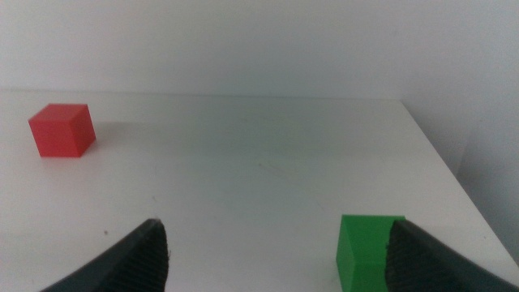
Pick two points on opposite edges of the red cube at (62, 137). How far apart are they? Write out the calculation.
Physical size ≈ 6.8 cm
Edge pixels: (62, 104), (62, 157)
Size in the image = 157 - 104 = 53 px
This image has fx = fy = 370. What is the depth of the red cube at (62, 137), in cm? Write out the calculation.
Depth = focal length × physical size / size in the image = 370 × 6.8 / 53 = 47.5 cm
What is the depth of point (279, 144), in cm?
49.5
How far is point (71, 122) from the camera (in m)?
0.44
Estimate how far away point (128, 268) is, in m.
0.09
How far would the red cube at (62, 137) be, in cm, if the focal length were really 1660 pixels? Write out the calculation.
Depth = focal length × physical size / size in the image = 1660 × 6.8 / 53 = 213.0 cm
